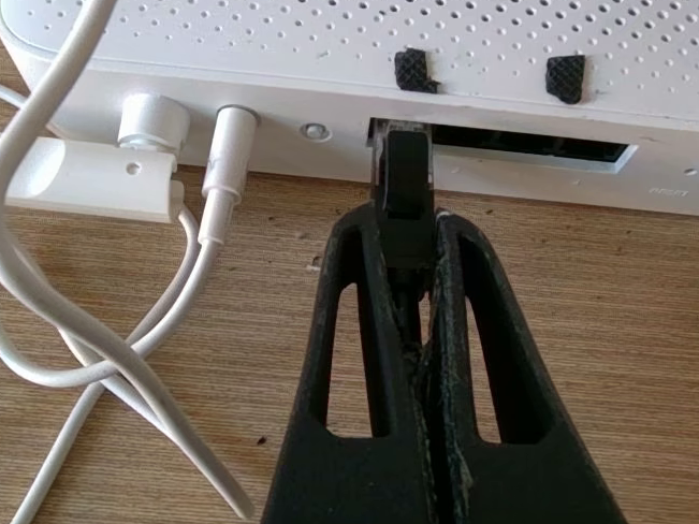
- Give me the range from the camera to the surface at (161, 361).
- About 5.6 in.
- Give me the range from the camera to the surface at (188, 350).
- About 5.7 in.
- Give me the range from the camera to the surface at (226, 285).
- About 5.9 in.
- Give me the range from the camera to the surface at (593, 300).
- About 6.1 in.
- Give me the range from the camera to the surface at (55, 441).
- About 5.3 in.
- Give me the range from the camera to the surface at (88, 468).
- About 5.3 in.
